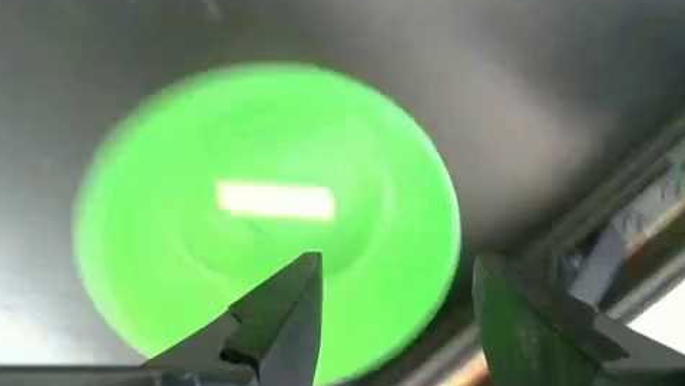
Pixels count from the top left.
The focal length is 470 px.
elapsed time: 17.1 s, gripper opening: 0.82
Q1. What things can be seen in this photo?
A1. A round dish, gripper fingers, a dark surface

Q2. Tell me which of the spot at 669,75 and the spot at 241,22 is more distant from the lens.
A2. The spot at 669,75

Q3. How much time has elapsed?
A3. The elapsed time is 17.1 s.

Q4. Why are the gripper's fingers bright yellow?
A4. The gripper's fingers are not bright yellow; they are dark, almost black.

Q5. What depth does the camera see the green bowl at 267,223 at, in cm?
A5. ~20.2 centimeters

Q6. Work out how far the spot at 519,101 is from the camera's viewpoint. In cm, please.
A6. ~20.0 centimeters

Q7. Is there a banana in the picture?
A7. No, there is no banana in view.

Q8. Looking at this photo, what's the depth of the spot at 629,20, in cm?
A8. ~19.3 centimeters

